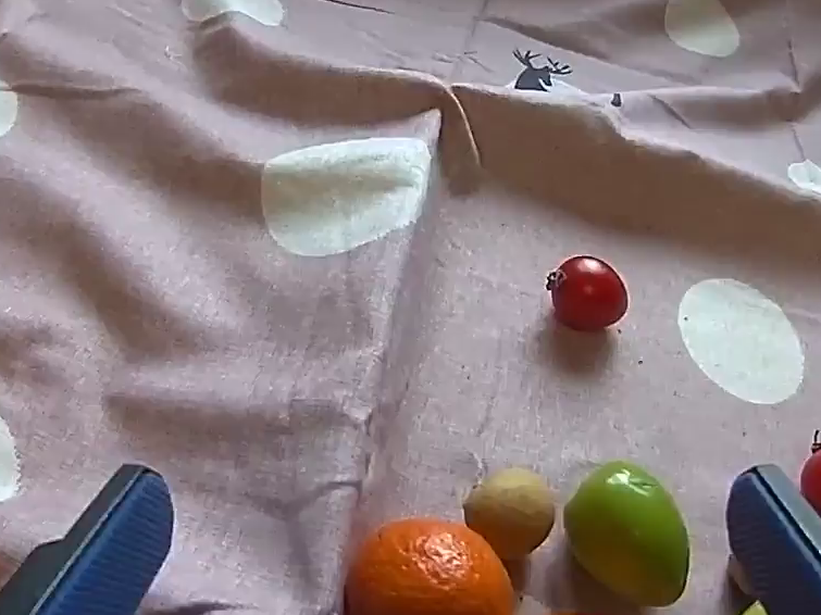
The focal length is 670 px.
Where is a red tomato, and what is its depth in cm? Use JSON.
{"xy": [585, 290], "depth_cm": 24.5}
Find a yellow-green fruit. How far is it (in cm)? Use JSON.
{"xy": [512, 505], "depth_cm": 17.4}
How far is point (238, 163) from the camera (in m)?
0.244
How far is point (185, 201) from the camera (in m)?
0.239
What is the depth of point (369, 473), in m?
0.169
